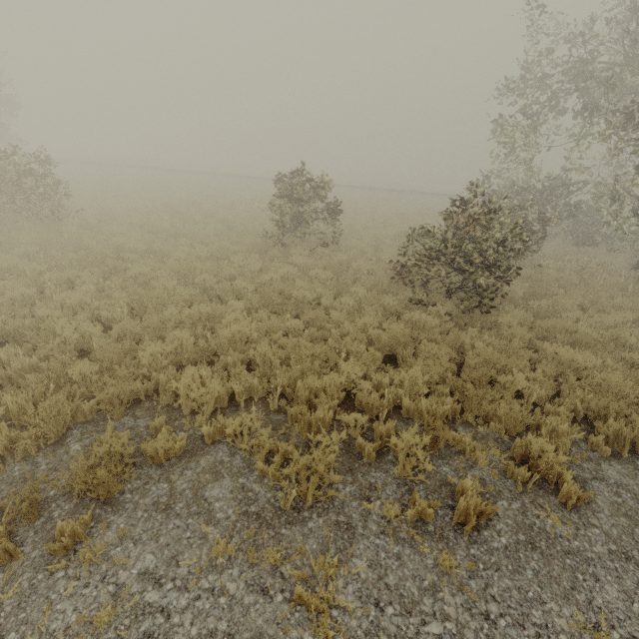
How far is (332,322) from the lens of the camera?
25.1ft

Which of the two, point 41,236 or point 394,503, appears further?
point 41,236

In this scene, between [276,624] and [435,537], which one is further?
[435,537]

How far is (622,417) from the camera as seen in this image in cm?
522

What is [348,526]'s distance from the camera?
3.48 m

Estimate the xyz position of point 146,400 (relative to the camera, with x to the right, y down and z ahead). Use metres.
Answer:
(-2.77, 1.30, 5.11)

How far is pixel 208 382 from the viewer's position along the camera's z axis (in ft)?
15.4

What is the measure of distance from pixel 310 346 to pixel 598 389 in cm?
534

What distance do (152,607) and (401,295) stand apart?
8.14 m

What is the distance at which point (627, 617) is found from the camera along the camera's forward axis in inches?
116

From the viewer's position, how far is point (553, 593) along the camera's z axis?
3.08m

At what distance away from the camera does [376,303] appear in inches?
335

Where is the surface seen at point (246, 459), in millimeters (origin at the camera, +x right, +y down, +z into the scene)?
(-949, 1815, 4133)

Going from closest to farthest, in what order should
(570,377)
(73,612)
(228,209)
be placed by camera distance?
(73,612) → (570,377) → (228,209)

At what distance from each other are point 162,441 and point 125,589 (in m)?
1.42

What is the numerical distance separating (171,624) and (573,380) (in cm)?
702

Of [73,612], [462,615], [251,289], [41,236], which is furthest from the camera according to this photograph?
[41,236]

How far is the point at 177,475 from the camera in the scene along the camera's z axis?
3.85 metres

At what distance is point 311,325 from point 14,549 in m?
5.54

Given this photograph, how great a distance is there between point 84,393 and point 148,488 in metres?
2.34

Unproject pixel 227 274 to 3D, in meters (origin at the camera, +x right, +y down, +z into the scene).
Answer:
(-2.78, -1.37, 9.63)

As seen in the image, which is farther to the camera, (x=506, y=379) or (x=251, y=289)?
(x=251, y=289)

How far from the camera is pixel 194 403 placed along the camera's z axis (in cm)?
471
